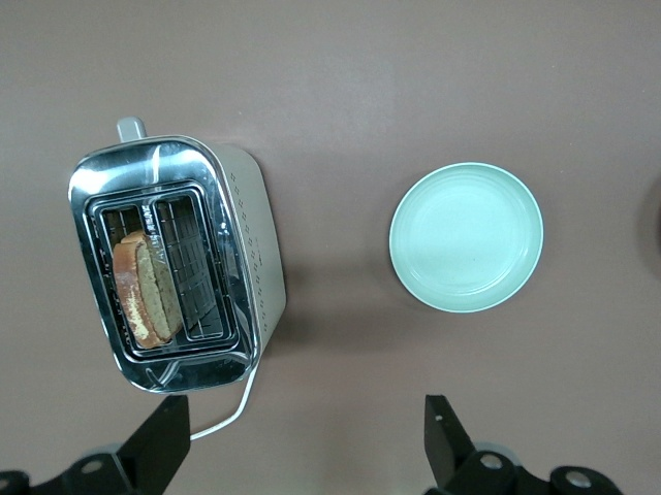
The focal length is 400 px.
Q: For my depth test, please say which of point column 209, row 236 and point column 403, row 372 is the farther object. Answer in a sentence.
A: The farther one is point column 403, row 372.
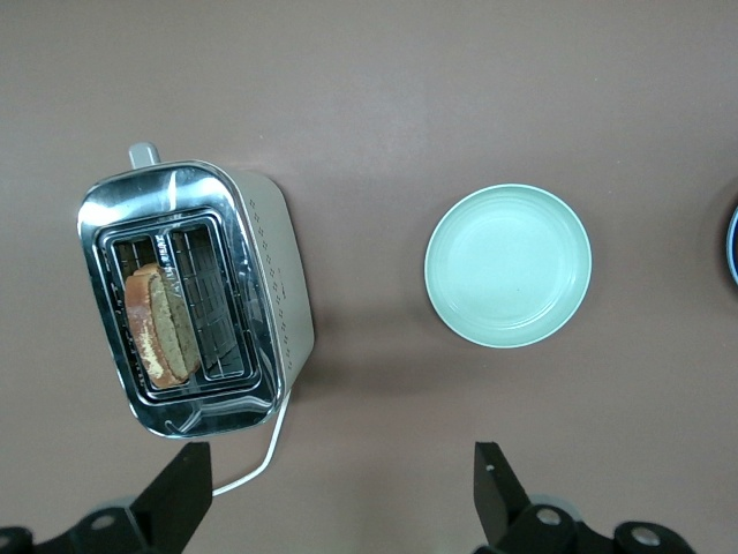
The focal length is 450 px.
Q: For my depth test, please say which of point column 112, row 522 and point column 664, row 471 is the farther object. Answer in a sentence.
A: The farther one is point column 664, row 471.
